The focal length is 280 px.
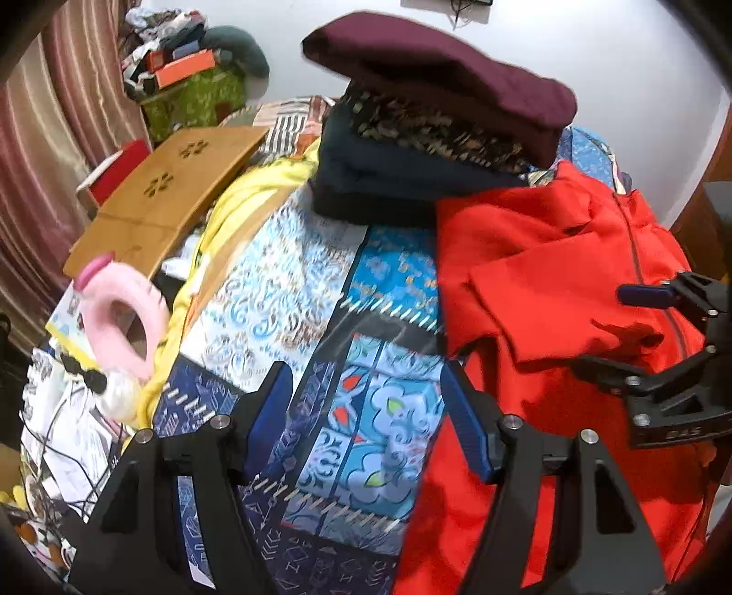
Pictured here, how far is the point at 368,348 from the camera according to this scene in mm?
256

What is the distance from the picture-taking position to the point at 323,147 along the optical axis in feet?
0.815

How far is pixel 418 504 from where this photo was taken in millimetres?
158

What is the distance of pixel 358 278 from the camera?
11.70 inches

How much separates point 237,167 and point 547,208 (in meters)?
0.533

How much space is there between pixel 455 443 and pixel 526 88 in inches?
12.33

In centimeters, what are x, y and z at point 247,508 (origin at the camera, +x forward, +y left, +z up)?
(14.9, 8.9, -15.8)

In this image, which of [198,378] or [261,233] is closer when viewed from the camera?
[198,378]

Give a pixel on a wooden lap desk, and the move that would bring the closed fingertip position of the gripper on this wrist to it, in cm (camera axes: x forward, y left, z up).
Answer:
[169, 192], offset (27.9, 37.3, 22.8)

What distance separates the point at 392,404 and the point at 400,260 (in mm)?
155

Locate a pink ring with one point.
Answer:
(124,311)

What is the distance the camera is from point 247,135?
52.3cm

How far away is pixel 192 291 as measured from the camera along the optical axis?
250mm

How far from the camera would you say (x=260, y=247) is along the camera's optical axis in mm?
259

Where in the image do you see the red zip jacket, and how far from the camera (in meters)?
[549,284], 0.221 meters

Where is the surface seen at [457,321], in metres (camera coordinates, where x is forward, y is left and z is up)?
(0.228, -0.077, -0.022)

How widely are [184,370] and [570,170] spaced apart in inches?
20.39

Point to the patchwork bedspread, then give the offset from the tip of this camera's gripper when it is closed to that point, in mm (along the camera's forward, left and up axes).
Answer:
(284, 293), offset (125, 77, 36)

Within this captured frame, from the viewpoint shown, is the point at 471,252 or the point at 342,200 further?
the point at 342,200

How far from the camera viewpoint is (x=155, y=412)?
0.183 m

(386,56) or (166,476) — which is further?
(386,56)
